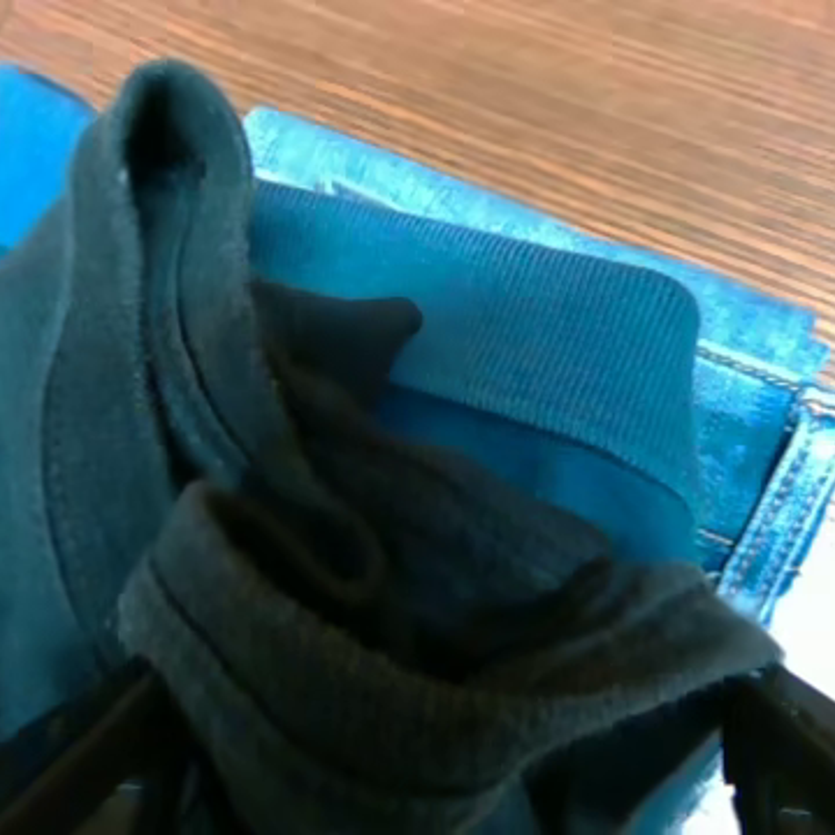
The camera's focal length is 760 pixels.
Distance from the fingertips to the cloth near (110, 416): 5.5 centimeters.
